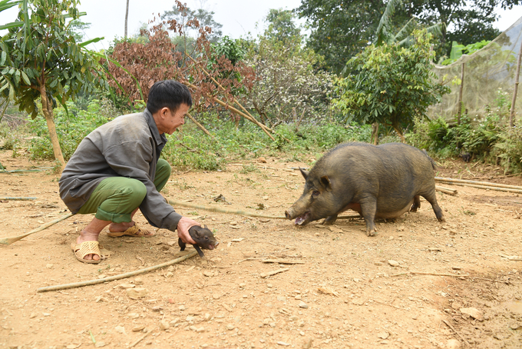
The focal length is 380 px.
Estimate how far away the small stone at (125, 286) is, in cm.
260.5
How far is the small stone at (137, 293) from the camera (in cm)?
251.2
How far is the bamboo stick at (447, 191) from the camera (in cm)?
622.7
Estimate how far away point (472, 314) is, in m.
2.707
